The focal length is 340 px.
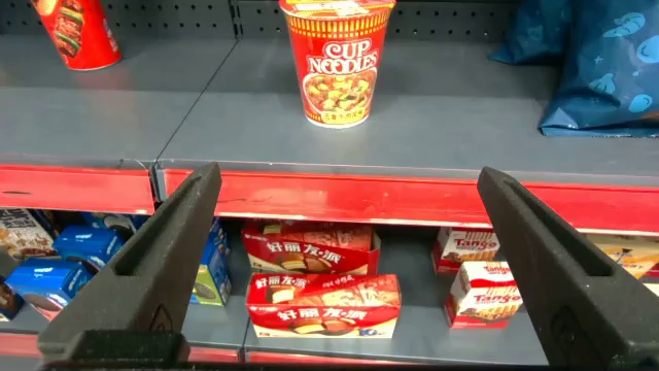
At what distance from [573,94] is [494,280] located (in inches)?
12.14

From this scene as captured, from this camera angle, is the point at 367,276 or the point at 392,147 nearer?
the point at 392,147

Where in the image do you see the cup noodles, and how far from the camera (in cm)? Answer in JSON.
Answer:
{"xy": [338, 60], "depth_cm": 27.5}

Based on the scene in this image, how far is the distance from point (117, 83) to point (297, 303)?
1.283ft

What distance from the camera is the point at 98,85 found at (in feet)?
1.340

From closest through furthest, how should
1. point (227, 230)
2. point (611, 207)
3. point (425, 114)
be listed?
point (611, 207) < point (425, 114) < point (227, 230)

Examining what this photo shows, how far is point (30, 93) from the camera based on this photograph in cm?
39.5

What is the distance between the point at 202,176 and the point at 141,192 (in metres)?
0.227

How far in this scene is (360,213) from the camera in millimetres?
291

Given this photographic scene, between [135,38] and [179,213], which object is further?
[135,38]

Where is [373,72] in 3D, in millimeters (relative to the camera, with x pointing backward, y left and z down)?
(-300, -40, -99)

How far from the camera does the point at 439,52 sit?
46.8cm

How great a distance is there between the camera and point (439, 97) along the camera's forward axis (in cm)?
37.5

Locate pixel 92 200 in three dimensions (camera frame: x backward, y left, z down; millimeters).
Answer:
(-308, 217, 15)

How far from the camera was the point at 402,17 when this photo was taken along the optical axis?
0.494m

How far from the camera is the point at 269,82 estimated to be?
0.409m

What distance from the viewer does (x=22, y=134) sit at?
33.7 centimetres

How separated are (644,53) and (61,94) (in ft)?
1.922
